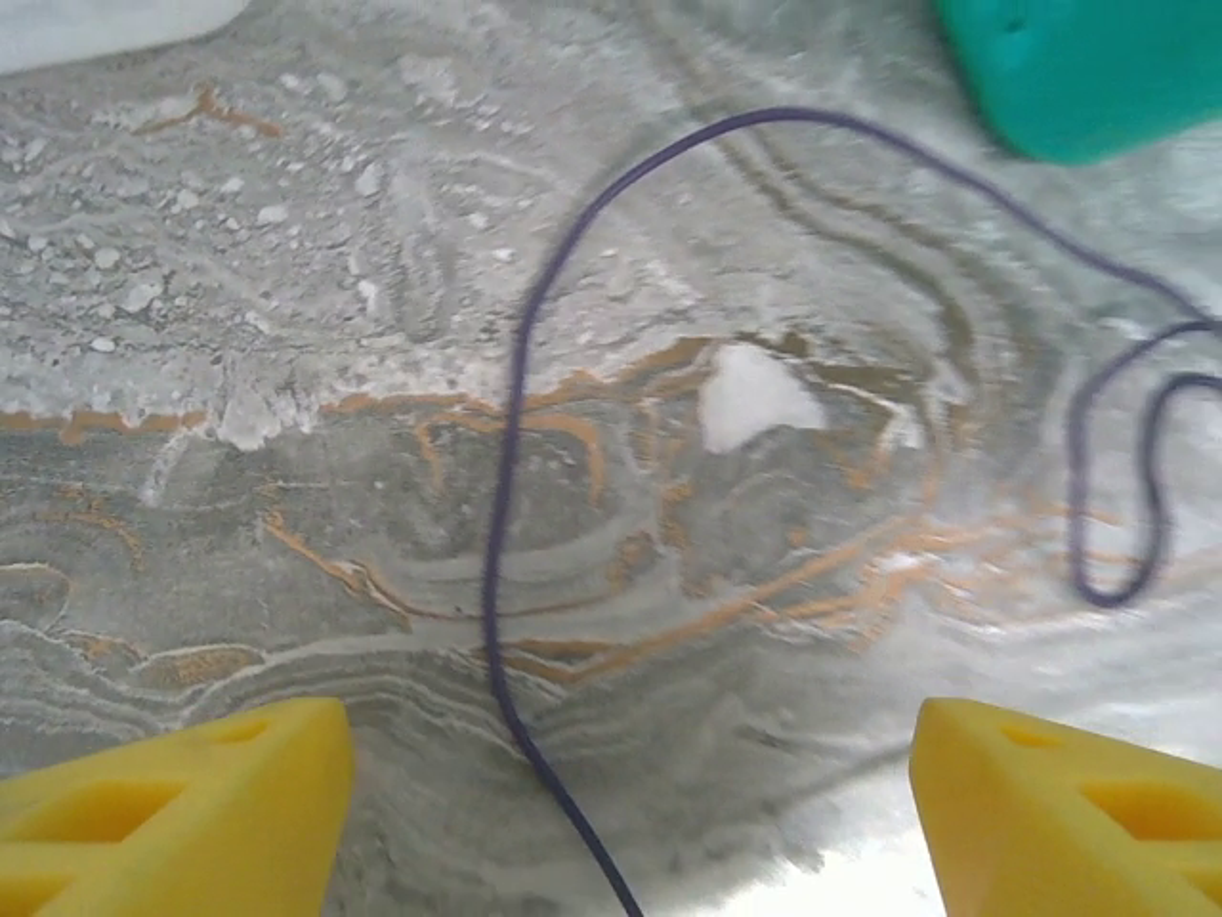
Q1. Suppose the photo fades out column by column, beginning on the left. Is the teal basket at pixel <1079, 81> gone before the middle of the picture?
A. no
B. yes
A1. A

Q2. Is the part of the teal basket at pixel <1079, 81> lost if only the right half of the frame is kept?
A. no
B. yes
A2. A

